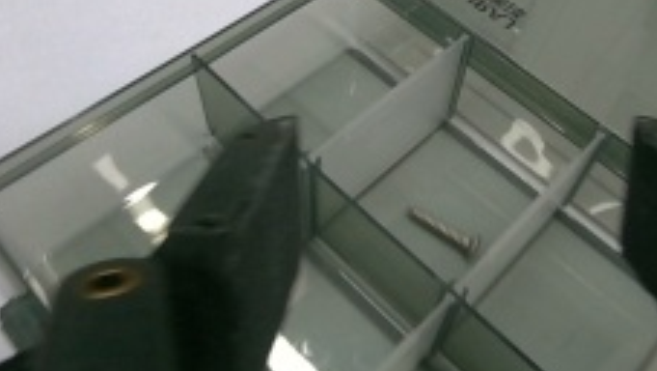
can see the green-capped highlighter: Nope.
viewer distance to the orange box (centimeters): Not in this picture.
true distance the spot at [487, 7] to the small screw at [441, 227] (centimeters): 8.9
